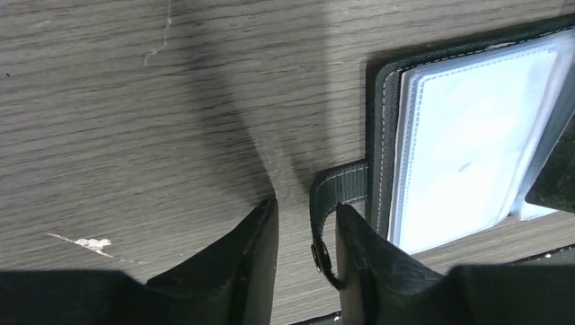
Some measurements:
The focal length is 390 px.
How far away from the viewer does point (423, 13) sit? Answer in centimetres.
11.2 centimetres
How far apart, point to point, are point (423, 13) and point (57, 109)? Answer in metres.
0.107 metres
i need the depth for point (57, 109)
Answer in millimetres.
109 millimetres
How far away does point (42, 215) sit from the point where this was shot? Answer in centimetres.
13.1 centimetres
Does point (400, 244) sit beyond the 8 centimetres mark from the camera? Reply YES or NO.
YES
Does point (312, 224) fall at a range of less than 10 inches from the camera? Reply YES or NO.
YES
